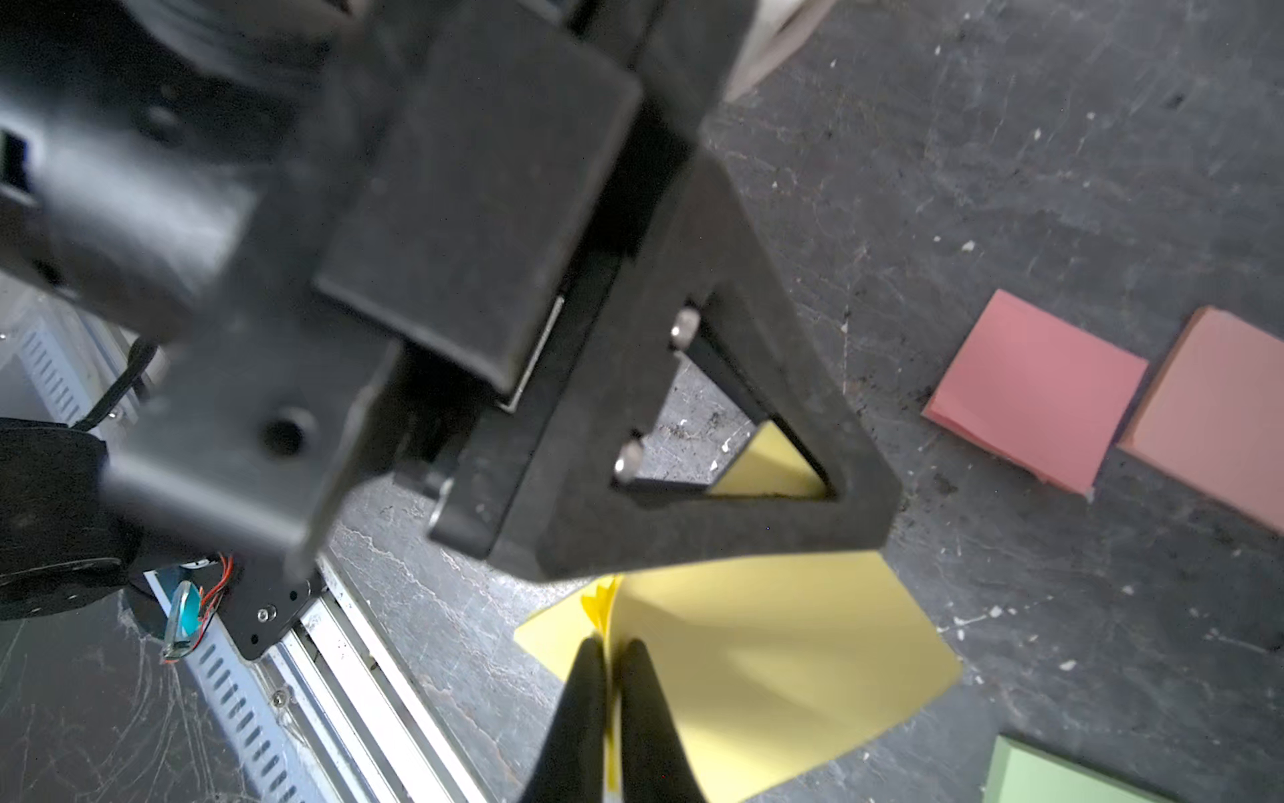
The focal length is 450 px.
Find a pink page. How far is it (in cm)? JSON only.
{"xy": [1036, 389], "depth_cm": 23.7}
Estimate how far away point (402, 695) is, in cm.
28.9
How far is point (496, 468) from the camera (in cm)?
6.1
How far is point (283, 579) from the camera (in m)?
0.30
